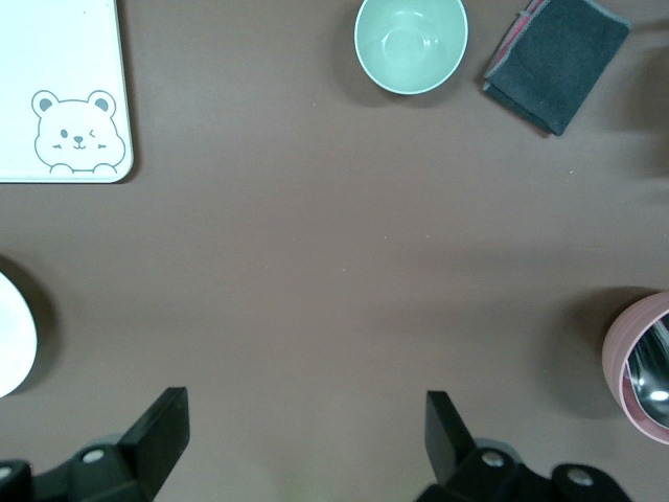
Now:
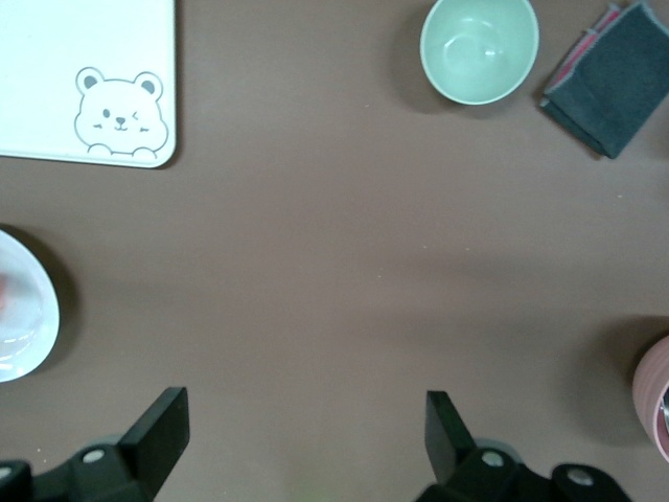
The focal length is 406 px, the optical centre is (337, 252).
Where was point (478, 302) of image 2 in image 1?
[443, 288]
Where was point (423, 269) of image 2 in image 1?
[386, 259]
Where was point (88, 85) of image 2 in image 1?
[44, 107]
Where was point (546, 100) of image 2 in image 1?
[487, 84]
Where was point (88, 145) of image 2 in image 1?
[50, 166]
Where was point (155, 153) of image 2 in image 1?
[114, 168]
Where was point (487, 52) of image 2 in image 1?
[424, 42]
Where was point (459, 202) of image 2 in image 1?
[414, 190]
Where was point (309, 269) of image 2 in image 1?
[275, 268]
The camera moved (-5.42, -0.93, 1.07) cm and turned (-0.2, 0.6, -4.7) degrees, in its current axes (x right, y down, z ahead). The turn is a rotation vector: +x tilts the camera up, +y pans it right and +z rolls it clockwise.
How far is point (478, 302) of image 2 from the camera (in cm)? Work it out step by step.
In image 1: (443, 288)
Lens distortion: small
Without the rotation = (443, 288) rotated by (0.2, -0.6, 4.7) degrees = (435, 295)
Parallax in x = 435 − 478 = -43 px
Pixels from centre = 435 − 337 = 98 px
Depth = (focal length × move right − pixels from centre × move ahead) / parallax = (406 × (-5.42) − 98 × 1.07) / (-43) = (-2200.52 − 104.86) / (-43) = -2305.38 / (-43) = 53.6 cm
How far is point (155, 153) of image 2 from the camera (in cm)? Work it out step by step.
In image 1: (114, 168)
Lens distortion: small
Without the rotation = (114, 168) rotated by (0.2, -0.6, 4.7) degrees = (116, 148)
Parallax in x = 116 − 155 = -39 px
Pixels from centre = 116 − 337 = -221 px
Depth = (focal length × move right − pixels from centre × move ahead) / parallax = (406 × (-5.42) − (-221) × 1.07) / (-39) = (-2200.52 − (-236.47)) / (-39) = -1964.05 / (-39) = 50.4 cm
